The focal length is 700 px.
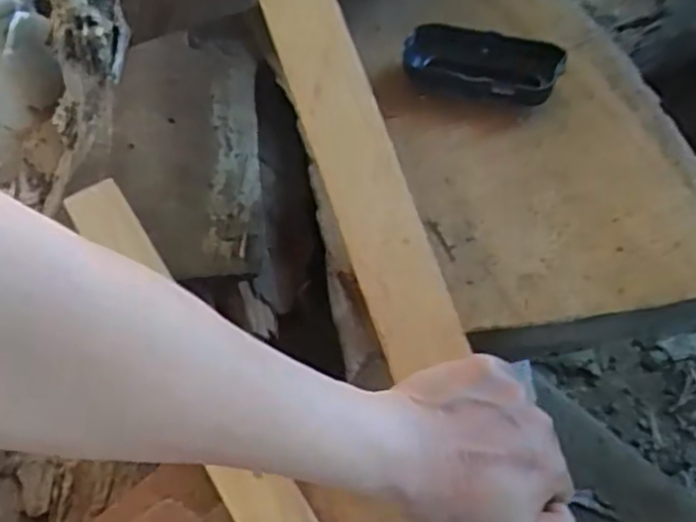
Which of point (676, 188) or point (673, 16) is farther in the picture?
point (673, 16)

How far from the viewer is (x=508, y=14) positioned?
0.580m

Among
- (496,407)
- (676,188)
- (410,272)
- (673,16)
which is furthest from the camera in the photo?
(673,16)

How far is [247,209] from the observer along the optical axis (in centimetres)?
70.8

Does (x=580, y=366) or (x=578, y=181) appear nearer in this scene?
(x=578, y=181)

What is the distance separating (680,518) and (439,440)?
1.559 feet

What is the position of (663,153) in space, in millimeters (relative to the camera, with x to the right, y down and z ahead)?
(209, -71, 467)

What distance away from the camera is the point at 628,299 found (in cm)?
40.7

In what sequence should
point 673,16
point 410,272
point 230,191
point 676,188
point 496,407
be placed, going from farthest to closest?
point 673,16, point 230,191, point 676,188, point 410,272, point 496,407

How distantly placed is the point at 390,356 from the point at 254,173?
1.281ft

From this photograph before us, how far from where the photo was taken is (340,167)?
0.427 metres

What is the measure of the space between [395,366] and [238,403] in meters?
0.163

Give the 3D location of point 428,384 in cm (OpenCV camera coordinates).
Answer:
(4.1, 6.4, 36.2)

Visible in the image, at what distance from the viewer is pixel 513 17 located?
58.2cm

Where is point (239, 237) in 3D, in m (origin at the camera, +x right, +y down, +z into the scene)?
(-0.106, -0.023, 0.692)

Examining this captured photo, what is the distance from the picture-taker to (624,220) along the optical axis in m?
0.438

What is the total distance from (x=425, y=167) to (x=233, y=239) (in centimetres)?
27.5

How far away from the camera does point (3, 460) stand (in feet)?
1.928

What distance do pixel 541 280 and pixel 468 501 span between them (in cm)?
14.8

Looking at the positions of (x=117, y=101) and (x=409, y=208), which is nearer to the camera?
(x=409, y=208)

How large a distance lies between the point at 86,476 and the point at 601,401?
0.600 meters

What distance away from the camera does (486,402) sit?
354 millimetres

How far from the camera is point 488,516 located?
0.325 m
